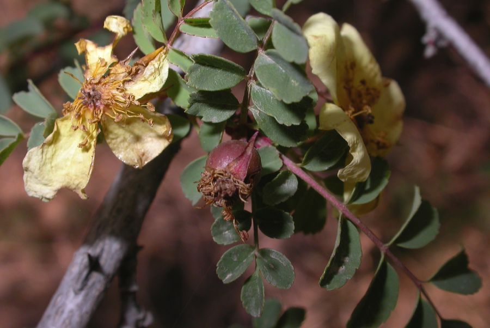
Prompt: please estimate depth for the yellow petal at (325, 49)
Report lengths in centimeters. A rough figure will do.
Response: ~12 centimeters

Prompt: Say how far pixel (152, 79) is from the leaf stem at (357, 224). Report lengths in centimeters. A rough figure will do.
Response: ~5 centimeters

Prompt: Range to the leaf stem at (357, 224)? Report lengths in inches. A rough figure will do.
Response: ~5 inches

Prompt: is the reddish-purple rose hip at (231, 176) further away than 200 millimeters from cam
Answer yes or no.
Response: no

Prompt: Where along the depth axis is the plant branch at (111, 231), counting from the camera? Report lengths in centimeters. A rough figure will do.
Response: ~13 centimeters

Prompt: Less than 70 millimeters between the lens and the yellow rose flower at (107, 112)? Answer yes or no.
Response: no

